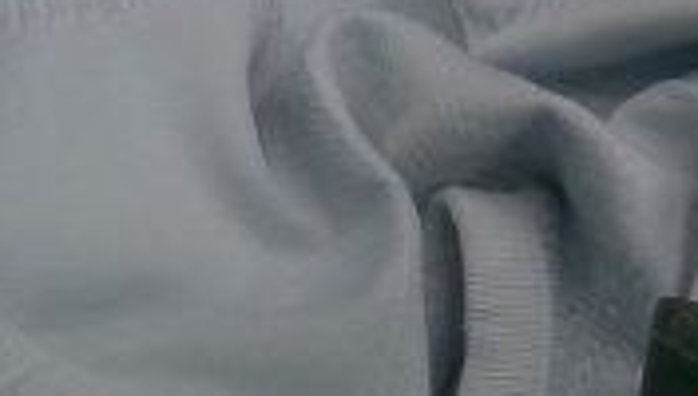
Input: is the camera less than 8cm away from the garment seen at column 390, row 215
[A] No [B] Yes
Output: A
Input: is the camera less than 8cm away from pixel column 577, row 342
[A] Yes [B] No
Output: B
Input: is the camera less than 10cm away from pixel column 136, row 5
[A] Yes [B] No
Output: B
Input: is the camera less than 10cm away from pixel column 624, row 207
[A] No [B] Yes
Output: A
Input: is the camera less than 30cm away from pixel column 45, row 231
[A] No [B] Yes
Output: B
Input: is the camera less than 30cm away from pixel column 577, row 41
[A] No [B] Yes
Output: B
